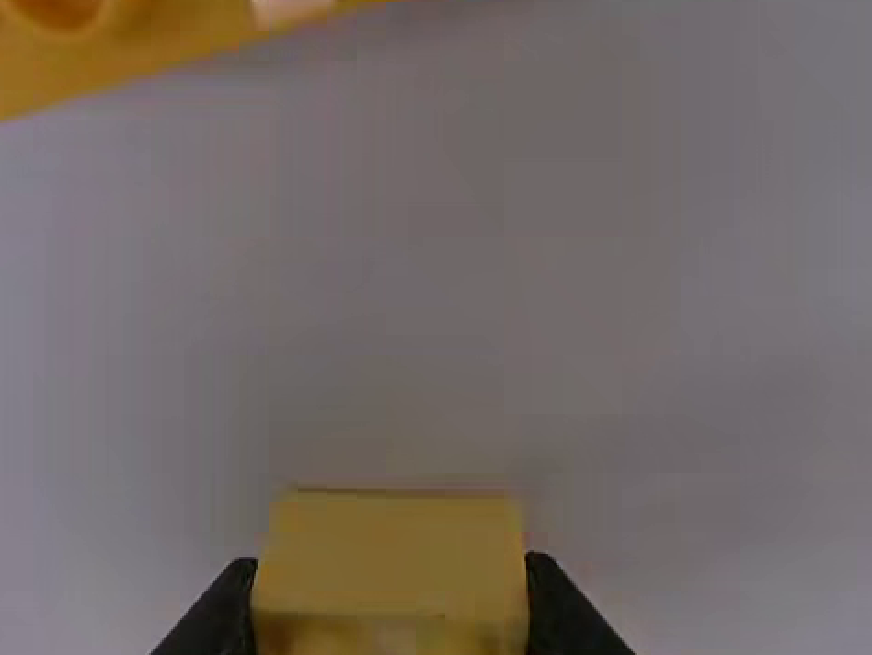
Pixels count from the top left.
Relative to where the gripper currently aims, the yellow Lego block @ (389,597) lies 0.1 centimetres left and 1.3 centimetres up.
